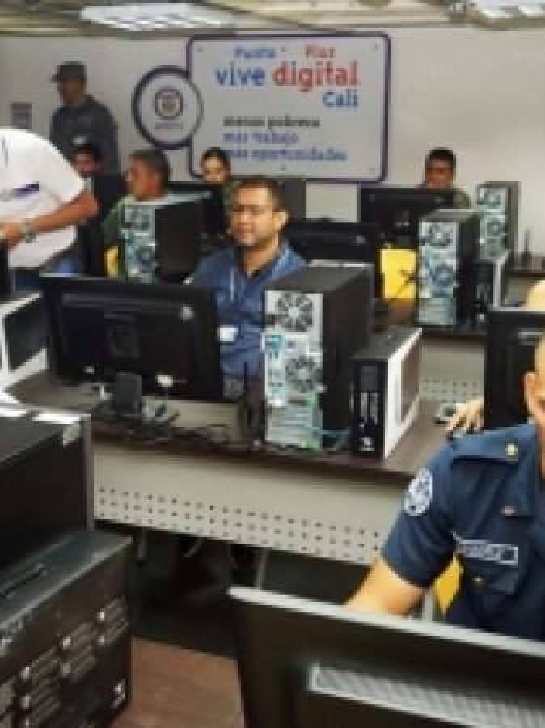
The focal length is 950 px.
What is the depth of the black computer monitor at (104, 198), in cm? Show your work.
Endpoints: (98, 172), (98, 225)
Actual span ≈ 34.2 cm
Span in the image = 225 − 172 = 53 px
Depth = focal length × actual span ÷ span in the image = 950 × 34.2 ÷ 53 = 613.0 cm
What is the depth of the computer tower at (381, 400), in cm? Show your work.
Endpoints: (389, 328), (384, 458)
Actual span ≈ 31.8 cm
Span in the image = √((389 − 384)² + (458 − 328)²) = 130 px
Depth = focal length × actual span ÷ span in the image = 950 × 31.8 ÷ 130 = 232.4 cm
